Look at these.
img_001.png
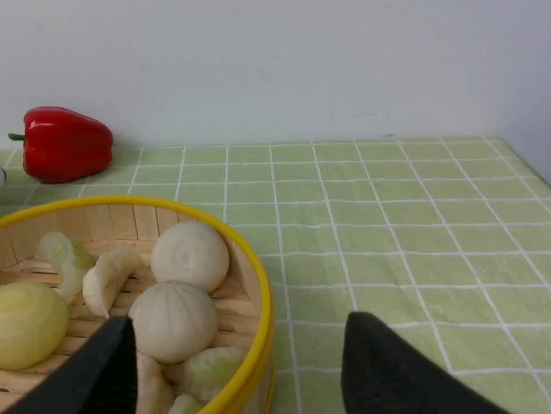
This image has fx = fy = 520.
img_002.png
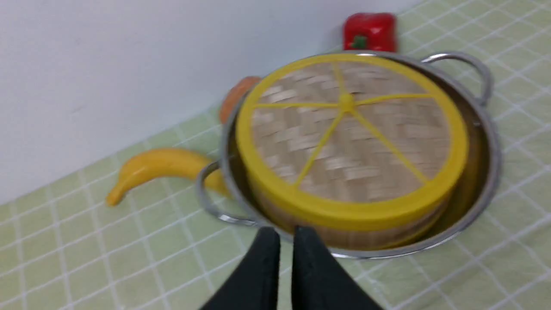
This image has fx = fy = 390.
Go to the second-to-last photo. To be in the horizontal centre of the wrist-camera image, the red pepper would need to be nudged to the right.
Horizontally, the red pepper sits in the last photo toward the right.
